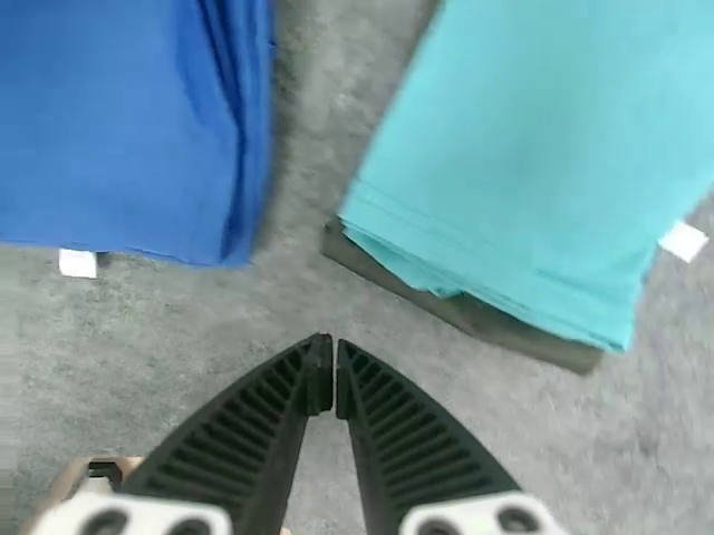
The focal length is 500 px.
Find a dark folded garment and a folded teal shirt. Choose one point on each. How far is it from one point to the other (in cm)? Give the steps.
Dark folded garment: at (536, 349), depth ≈ 25.5 cm
Folded teal shirt: at (536, 167), depth ≈ 21.9 cm
Offset across the image ≈ 8.6 cm
Depth offset = 25.5 − 21.9 = 3.6 cm
Total distance = √(offset across the image² + depth offset²) = √(8.6² + 3.6²) = 9.3 cm
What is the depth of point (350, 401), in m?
0.12
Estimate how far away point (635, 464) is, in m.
0.32
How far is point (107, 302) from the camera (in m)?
0.25
